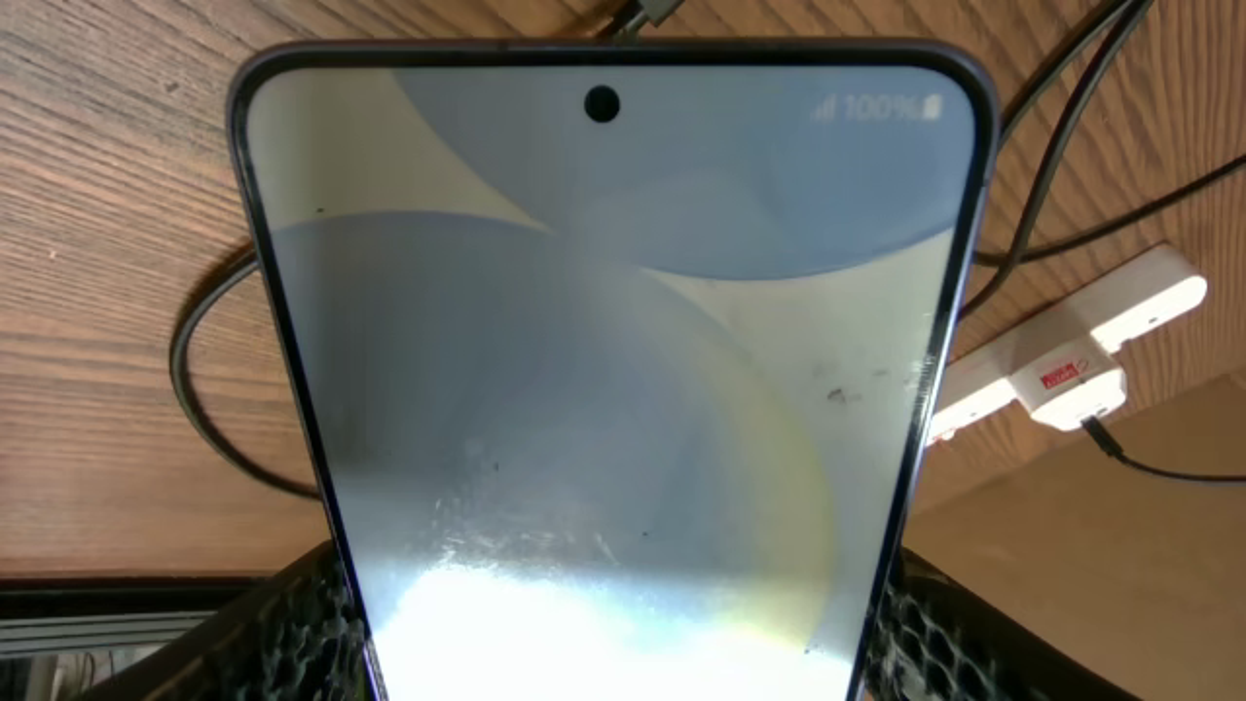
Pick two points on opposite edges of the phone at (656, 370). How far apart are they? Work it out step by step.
Actual span ~ 7.5 cm
Endpoints: (290, 373), (938, 369)
Span in pixels = sqrt((938 - 290)**2 + (373 - 369)**2) = 648 px
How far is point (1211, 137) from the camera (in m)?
0.270
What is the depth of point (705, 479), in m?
0.078
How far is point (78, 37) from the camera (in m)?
0.128
